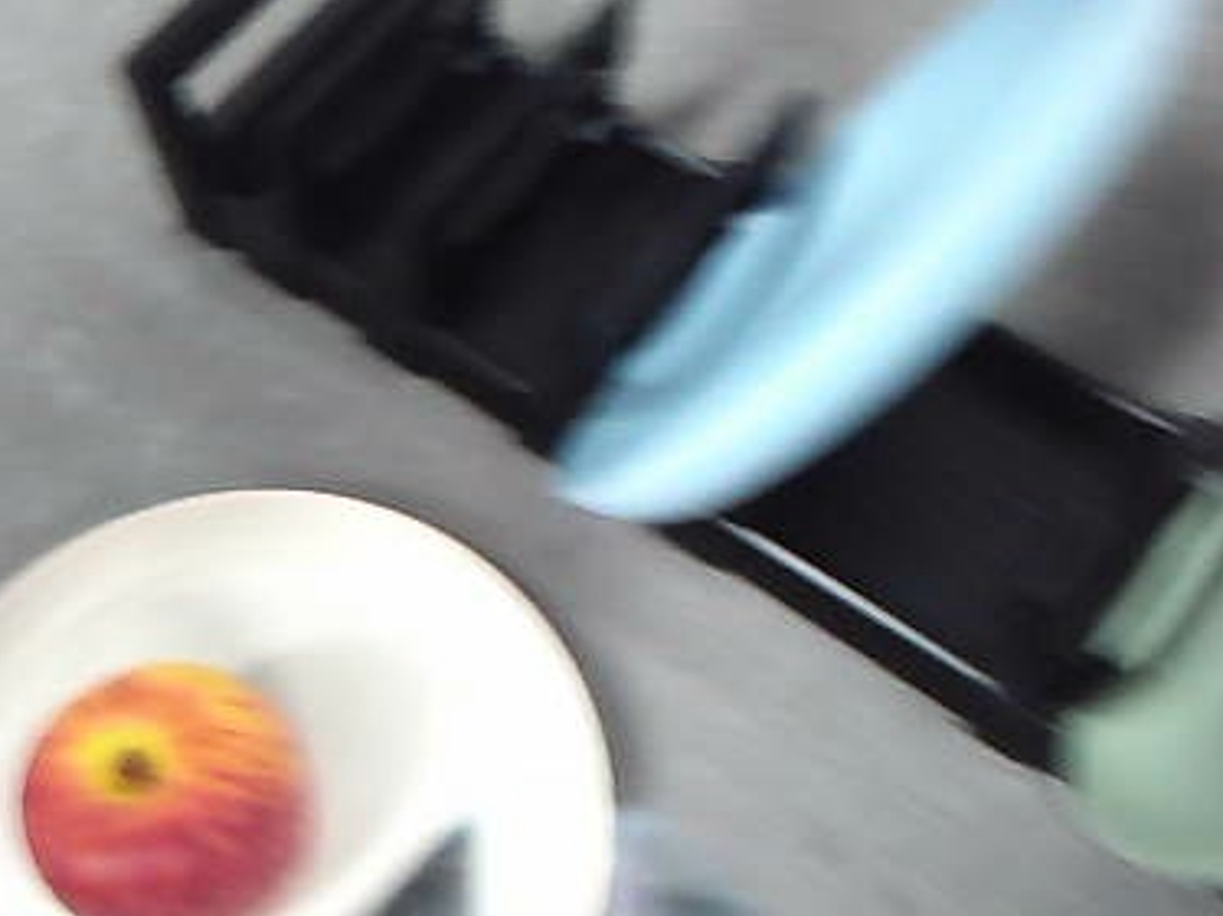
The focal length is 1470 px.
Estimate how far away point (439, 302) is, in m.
0.461
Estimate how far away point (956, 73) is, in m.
0.319
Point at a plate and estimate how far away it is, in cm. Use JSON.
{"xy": [433, 691], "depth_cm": 42.9}
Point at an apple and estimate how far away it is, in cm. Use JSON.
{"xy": [165, 790], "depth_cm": 35.7}
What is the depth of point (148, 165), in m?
0.511
